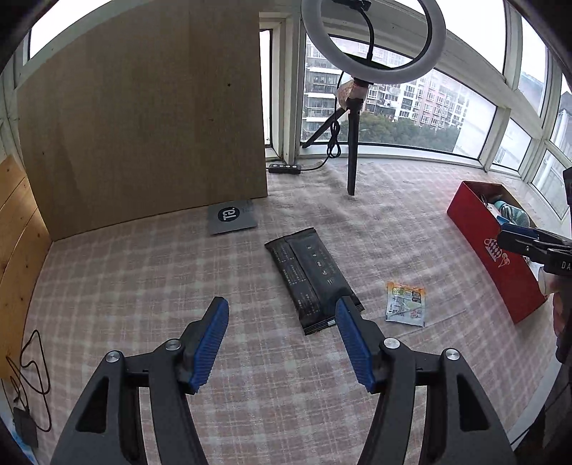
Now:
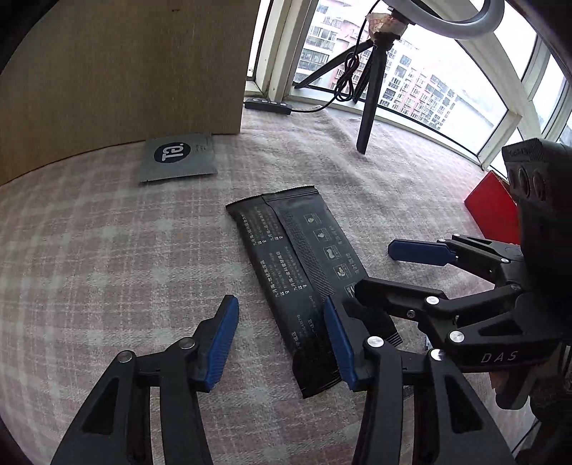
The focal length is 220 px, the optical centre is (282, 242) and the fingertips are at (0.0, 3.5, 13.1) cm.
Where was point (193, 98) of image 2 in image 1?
[233, 174]
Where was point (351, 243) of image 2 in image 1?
[335, 257]
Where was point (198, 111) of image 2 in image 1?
[238, 183]
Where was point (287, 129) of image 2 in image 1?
[298, 186]
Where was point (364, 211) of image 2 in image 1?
[346, 237]
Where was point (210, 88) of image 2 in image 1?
[242, 165]
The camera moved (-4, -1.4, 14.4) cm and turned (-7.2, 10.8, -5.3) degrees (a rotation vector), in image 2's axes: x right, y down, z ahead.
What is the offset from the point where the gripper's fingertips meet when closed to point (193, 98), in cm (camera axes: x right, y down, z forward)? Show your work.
Match in image 1: (233, 174)
Lens distortion: too large to triangulate
Depth by eye ≈ 18.0 cm
Right of the camera ≈ -9.3 cm
Down from the camera ≈ -15.1 cm
Offset = (right, down, depth) - fingertips = (-9.3, -15.1, 18.0) - (0.0, 3.5, 13.1) = (-9.3, -18.6, 4.9) cm
Between the fingers? no
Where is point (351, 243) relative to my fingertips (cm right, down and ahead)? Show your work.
Match in image 1: (335, 257)
Lens distortion: small
Without the rotation = (335, 257) rotated by (7.2, -10.8, 5.3) degrees = (292, 232)
Disparity in x = 292 - 351 = -59 px
Pixels from centre = 292 - 282 = 10 px
Depth = (focal length · move right - pixels from centre · move ahead) / disparity = (220 · (-4) - 10 · 14.4) / (-59) = (-880 - 144) / (-59) = -1024 / (-59) = 17.4 cm
Right of the camera ≈ 5.6 cm
Down from the camera ≈ 0.0 cm
Offset = (right, down, depth) - fingertips = (5.6, 0.0, 17.4) - (0.0, 3.5, 13.1) = (5.6, -3.5, 4.3) cm
Between the fingers? no
